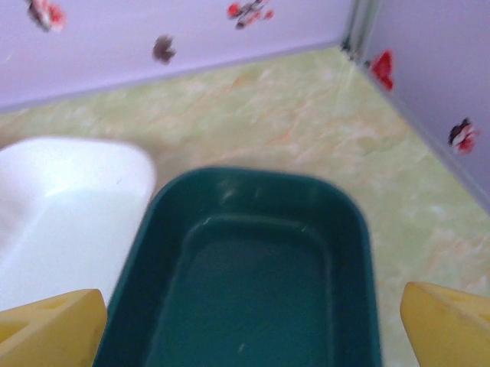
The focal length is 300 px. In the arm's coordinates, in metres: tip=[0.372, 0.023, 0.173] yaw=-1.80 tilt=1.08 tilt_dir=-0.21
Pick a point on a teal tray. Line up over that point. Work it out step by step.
Teal tray: at (247, 273)
Where the gripper would land: (261, 362)
Gap right in the image: about -0.009 m
Gap up in the image: about 0.068 m
Image right, in the arm's axes = (cos(yaw), sin(yaw)) = (cos(-1.80), sin(-1.80)) = (-0.227, -0.974)
Image up, in the arm's axes = (-sin(yaw), cos(yaw)) = (0.974, -0.227)
Move = gap right * image right + gap up * image up = -0.009 * (-0.227, -0.974) + 0.068 * (0.974, -0.227) = (0.068, -0.007) m
Target = tip + move = (0.372, 0.023) + (0.068, -0.007) = (0.440, 0.016) m
Distance to move = sqrt(0.068^2 + (-0.007)^2) = 0.068 m
Lined up before moving (within 0.02 m)? 0.068 >= 0.02, so no
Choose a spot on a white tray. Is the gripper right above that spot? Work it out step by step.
White tray: at (75, 195)
Where the gripper would land: (261, 362)
Gap right in the image: about -0.188 m
Gap up in the image: about 0.153 m
Image right, in the arm's axes = (cos(yaw), sin(yaw)) = (cos(-1.80), sin(-1.80)) = (-0.227, -0.974)
Image up, in the arm's axes = (-sin(yaw), cos(yaw)) = (0.974, -0.227)
Move = gap right * image right + gap up * image up = -0.188 * (-0.227, -0.974) + 0.153 * (0.974, -0.227) = (0.192, 0.148) m
Target = tip + move = (0.372, 0.023) + (0.192, 0.148) = (0.564, 0.171) m
Distance to move = sqrt(0.192^2 + 0.148^2) = 0.242 m
Lined up (within 0.02 m)? 0.242 >= 0.02, so no
